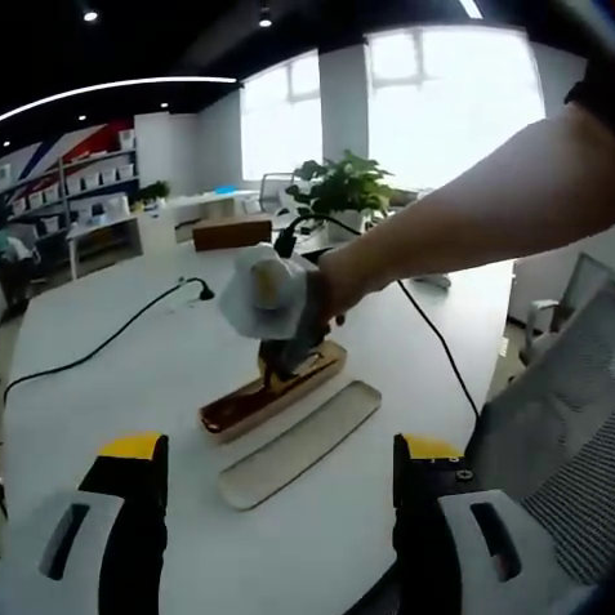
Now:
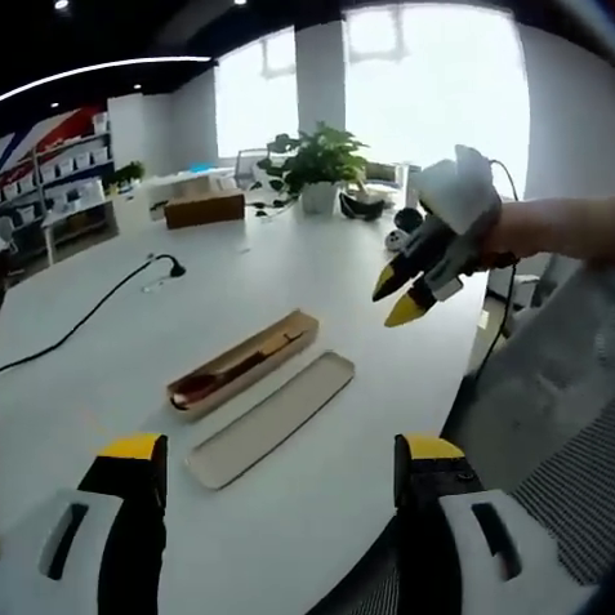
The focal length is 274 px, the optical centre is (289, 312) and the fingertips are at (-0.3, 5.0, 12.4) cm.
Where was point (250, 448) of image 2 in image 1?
[278, 472]
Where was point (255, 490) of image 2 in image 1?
[282, 512]
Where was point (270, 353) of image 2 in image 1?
[298, 381]
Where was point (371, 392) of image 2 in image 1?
[396, 420]
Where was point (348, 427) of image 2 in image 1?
[373, 453]
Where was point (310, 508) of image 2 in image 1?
[333, 530]
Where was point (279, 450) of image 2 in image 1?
[306, 475]
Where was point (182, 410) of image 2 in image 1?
[212, 433]
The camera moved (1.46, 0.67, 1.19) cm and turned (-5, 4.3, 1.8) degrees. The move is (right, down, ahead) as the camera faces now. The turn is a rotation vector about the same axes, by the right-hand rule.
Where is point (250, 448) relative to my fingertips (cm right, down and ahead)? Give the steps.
Match in image 1: (278, 472)
Lens distortion: too large to triangulate
Estimated depth ≈ 26.4 cm
Right of the camera ≈ -4.1 cm
Down from the camera ≈ 14.5 cm
From the fingertips = (right, down, depth) - fingertips = (-4.1, 14.5, 26.4) - (-0.3, 5.0, 12.4) = (-3.8, 9.5, 14.0) cm
Between the fingers? no
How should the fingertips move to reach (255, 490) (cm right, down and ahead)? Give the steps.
Match in image 1: (282, 512)
Lens distortion: too large to triangulate
Estimated depth ≈ 22.4 cm
Right of the camera ≈ -3.2 cm
Down from the camera ≈ 17.4 cm
From the fingertips = (right, down, depth) - fingertips = (-3.2, 17.4, 22.4) - (-0.3, 5.0, 12.4) = (-2.9, 12.4, 10.0) cm
Between the fingers? no
